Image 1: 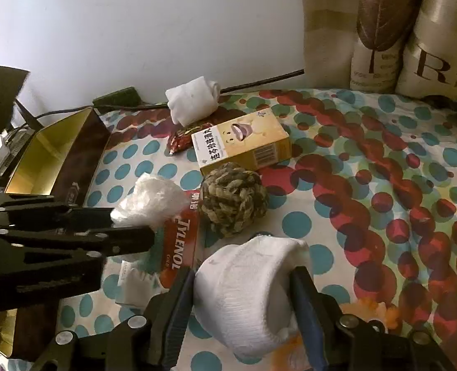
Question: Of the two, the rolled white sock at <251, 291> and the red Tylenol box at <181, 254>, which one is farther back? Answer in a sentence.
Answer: I'd go with the red Tylenol box.

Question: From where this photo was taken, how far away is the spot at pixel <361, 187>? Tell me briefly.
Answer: Looks like 0.201 m.

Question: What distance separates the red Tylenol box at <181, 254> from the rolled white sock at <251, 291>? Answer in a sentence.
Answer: I'd say 0.111 m.

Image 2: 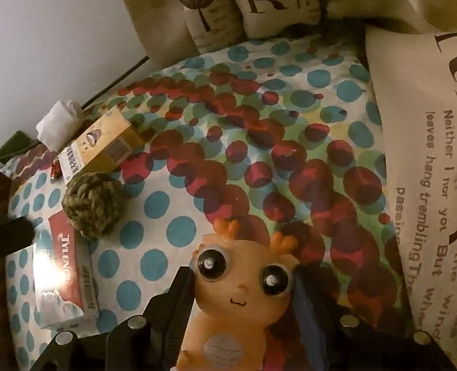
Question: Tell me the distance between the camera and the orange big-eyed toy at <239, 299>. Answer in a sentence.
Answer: It's roughly 0.099 m from the lens.

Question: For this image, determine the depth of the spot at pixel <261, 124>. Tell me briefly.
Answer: 0.213 m from the camera.

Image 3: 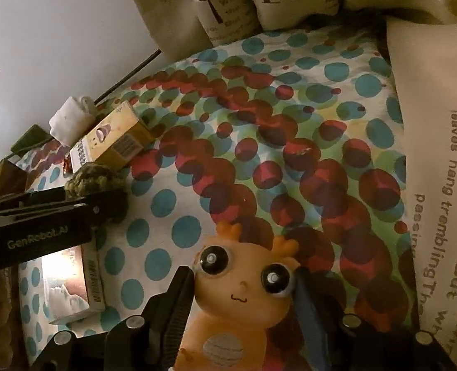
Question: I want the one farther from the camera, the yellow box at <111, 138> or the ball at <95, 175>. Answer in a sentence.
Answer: The yellow box lies farther out.

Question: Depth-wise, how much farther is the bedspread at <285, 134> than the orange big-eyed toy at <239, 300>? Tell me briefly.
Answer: Approximately 0.091 m.

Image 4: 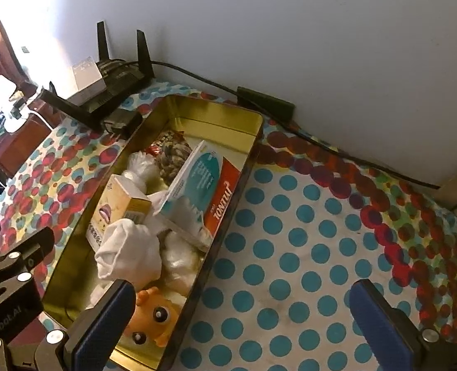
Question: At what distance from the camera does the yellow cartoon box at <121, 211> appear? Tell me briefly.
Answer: 0.235 m from the camera.

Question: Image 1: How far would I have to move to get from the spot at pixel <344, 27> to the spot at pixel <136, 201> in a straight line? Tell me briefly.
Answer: Looks like 0.269 m.

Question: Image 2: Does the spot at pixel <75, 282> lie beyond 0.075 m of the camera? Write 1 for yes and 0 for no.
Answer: 1

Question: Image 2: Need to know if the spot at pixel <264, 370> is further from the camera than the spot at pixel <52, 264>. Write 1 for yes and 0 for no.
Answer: 0

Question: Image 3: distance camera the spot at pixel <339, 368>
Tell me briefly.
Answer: Close to 0.056 m.

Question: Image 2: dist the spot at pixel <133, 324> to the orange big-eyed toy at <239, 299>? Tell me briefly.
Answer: Somewhere around 0.046 m.

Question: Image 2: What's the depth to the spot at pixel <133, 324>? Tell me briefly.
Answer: Estimated at 0.070 m.

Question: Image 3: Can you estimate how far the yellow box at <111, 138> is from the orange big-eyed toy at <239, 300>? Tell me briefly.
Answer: Roughly 0.187 m.

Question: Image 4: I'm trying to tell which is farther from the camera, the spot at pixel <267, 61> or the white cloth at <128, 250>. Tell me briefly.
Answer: Probably the spot at pixel <267, 61>.

